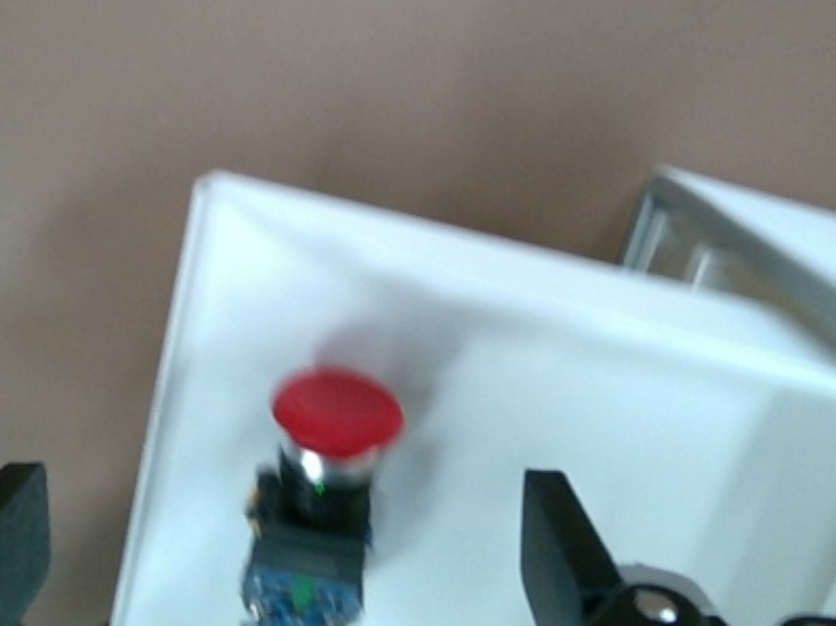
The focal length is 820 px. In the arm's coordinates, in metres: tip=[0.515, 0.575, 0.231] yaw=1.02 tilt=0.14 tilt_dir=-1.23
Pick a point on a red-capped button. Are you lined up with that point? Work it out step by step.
Red-capped button: pixel (337, 412)
Going straight down, the gripper lands at: (332, 328)
Error right in the picture ≈ 0.003 m
Error up in the picture ≈ -0.020 m
Picture right, in the arm's axes = (cos(yaw), sin(yaw)) = (cos(1.02), sin(1.02)) = (0.523, 0.852)
Picture up, in the arm's axes = (-sin(yaw), cos(yaw)) = (-0.852, 0.523)
Move = error right * picture right + error up * picture up = 0.003 * (0.523, 0.852) + (-0.020) * (-0.852, 0.523) = (0.019, -0.008) m
Target = tip + move = (0.515, 0.575) + (0.019, -0.008) = (0.534, 0.567) m
Length of the move = sqrt(0.019^2 + (-0.008)^2) = 0.021 m
Lined up (within 0.02 m)? 0.021 >= 0.02, so no
